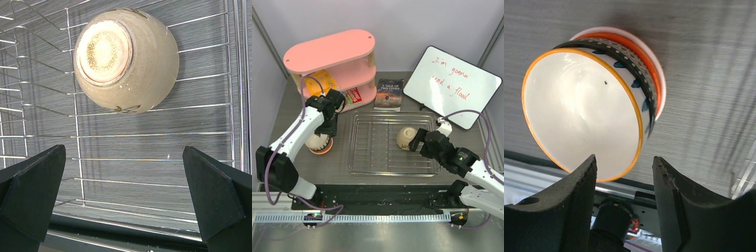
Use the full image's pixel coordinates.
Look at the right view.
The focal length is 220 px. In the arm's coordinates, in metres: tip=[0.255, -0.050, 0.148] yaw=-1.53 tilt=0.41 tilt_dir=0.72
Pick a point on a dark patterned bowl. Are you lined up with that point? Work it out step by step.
Dark patterned bowl: at (634, 63)
Going straight down, the gripper lands at: (631, 148)
Error right in the image ~ -0.007 m
Error up in the image ~ 0.053 m
Image right, in the arm's axes = (cos(yaw), sin(yaw)) = (cos(-1.53), sin(-1.53)) = (0.041, -0.999)
Image up, in the arm's axes = (-sin(yaw), cos(yaw)) = (0.999, 0.041)
Move = error right * image right + error up * image up = -0.007 * (0.041, -0.999) + 0.053 * (0.999, 0.041) = (0.053, 0.009) m
New position = tip + move = (0.255, -0.050) + (0.053, 0.009) = (0.308, -0.041) m
Length of the move = sqrt(0.053**2 + 0.009**2) = 0.054 m
Lined up (within 0.02 m)? 0.054 >= 0.02, so no
